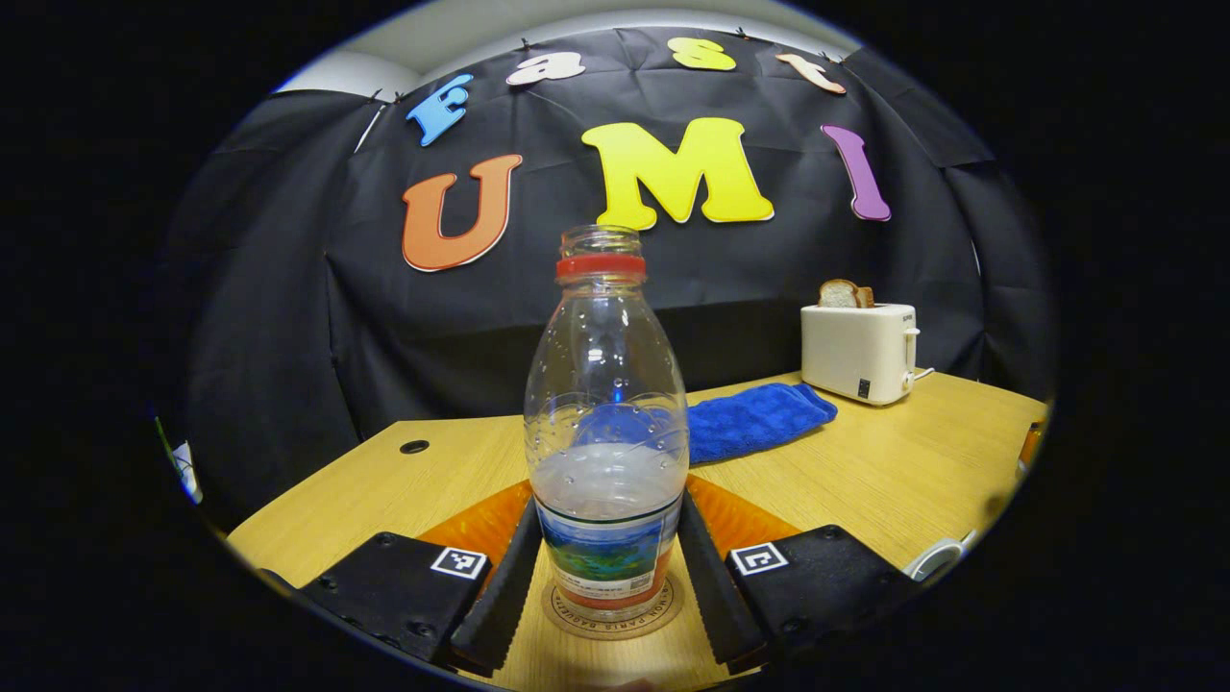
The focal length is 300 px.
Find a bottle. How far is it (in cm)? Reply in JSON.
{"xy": [603, 387], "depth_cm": 9.0}
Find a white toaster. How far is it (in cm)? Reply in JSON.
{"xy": [860, 339], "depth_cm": 33.0}
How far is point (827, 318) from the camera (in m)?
0.397
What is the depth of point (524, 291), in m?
0.494
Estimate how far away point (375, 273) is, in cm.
49.0
